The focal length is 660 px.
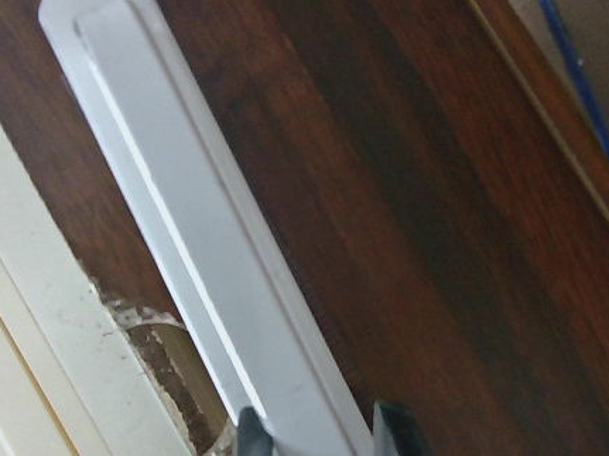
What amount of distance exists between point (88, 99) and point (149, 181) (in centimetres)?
2.5

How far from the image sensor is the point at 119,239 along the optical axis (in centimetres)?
25.6

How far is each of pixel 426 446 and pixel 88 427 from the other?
168mm

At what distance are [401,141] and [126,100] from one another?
0.488ft

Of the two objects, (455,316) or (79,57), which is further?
(455,316)

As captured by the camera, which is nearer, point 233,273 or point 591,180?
point 233,273

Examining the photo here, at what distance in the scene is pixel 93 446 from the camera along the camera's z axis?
25.0 centimetres

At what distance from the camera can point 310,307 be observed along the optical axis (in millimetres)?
257

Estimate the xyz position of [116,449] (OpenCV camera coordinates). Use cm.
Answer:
(-7.3, 8.6, 25.0)

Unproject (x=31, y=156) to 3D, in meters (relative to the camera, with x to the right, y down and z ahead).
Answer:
(-0.107, -0.028, 0.258)

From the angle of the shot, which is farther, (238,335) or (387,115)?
(387,115)

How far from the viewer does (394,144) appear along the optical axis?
0.271 metres

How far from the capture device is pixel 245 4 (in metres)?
0.274

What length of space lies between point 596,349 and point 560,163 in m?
0.076

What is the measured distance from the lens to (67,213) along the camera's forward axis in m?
0.256

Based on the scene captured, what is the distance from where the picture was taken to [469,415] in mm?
257

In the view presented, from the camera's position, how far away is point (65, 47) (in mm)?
149

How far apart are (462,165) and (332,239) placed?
0.200ft

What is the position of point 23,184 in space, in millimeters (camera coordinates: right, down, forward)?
(-113, -18, 262)

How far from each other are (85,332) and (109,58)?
0.465ft

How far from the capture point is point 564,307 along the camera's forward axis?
0.266m
